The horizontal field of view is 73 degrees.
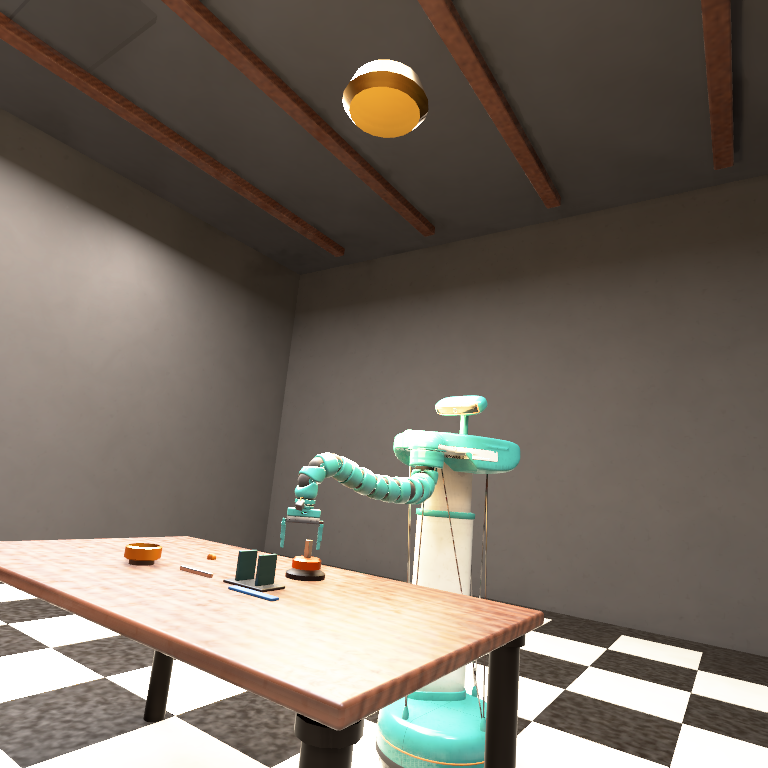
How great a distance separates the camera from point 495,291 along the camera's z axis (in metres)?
6.54

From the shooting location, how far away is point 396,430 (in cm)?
693.5

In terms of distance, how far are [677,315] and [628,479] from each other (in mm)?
1766

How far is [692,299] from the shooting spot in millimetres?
5254

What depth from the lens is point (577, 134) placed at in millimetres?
4809

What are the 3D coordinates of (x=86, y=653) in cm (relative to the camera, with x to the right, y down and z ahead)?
(-174.6, 158.2, 301.3)

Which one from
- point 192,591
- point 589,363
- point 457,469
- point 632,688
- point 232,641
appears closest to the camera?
point 232,641

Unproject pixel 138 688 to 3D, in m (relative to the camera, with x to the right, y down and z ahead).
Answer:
(-1.241, 1.540, 2.596)

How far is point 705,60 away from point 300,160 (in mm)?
3739

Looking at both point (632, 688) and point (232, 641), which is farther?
point (632, 688)

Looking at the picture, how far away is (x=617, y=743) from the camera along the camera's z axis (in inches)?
97.80

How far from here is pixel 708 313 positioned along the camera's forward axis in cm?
514.5

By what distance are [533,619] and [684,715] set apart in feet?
7.37

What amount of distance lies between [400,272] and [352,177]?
6.295 ft

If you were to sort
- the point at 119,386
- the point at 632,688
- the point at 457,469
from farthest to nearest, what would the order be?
the point at 119,386, the point at 632,688, the point at 457,469

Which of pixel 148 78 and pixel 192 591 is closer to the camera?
pixel 192 591

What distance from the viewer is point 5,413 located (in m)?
5.12

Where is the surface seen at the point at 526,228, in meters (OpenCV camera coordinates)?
(1.801, -1.966, 6.490)

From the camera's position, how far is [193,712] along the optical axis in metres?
2.40

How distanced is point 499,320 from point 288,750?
521.0 cm

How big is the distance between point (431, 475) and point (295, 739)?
1295 mm

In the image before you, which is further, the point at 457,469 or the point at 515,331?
the point at 515,331

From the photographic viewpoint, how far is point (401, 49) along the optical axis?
4057 millimetres
